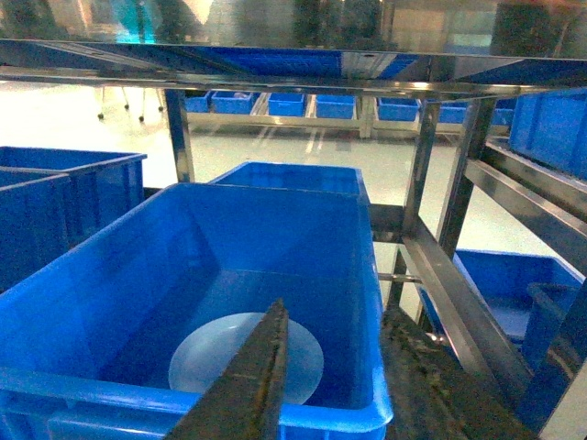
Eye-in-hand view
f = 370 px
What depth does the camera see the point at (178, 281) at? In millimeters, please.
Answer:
648
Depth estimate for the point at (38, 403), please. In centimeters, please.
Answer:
23.6
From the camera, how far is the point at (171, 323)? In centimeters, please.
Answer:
55.0
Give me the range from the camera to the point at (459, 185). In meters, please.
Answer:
0.920
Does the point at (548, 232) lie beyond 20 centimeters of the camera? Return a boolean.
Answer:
True
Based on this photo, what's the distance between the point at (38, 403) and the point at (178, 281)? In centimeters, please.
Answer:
41.4
